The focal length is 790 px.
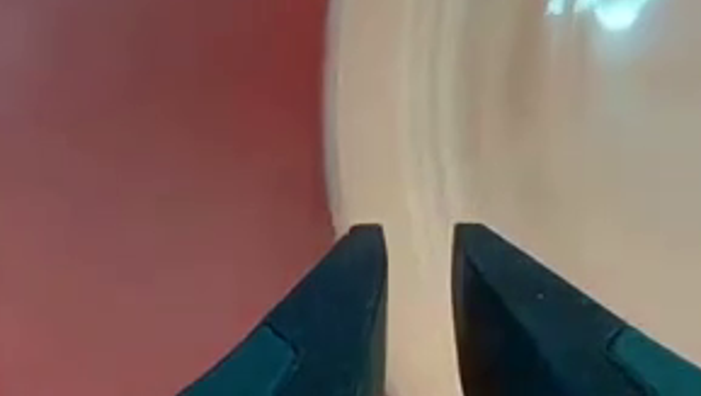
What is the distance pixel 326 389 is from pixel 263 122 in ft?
0.318

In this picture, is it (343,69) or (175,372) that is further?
(175,372)

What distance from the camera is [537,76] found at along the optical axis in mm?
153

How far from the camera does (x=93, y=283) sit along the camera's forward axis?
0.163 metres

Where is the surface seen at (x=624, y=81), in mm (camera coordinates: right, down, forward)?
(55, -24, 156)

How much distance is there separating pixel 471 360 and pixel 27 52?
10.2cm

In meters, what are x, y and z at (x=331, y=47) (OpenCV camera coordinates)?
(-0.004, -0.027, 0.141)

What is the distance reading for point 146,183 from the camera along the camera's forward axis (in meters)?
0.157

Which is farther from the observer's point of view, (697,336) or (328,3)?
(697,336)

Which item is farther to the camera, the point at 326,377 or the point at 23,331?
the point at 23,331

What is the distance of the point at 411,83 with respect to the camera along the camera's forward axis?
14.7 cm

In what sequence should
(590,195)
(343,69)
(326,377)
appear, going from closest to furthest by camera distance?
(326,377) → (343,69) → (590,195)

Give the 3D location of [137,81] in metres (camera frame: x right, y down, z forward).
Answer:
(-0.041, -0.023, 0.150)

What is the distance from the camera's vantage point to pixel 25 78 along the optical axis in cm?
14.8

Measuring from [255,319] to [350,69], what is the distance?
0.059m

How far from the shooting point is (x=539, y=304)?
0.264ft

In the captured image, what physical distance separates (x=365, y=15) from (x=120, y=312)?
0.080m

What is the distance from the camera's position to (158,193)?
158mm

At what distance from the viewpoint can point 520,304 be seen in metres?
0.081

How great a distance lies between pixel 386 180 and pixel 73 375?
0.261 feet

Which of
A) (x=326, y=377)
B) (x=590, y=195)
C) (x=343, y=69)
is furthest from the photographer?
(x=590, y=195)

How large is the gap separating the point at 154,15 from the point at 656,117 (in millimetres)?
102

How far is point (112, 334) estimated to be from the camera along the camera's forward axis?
0.550 ft
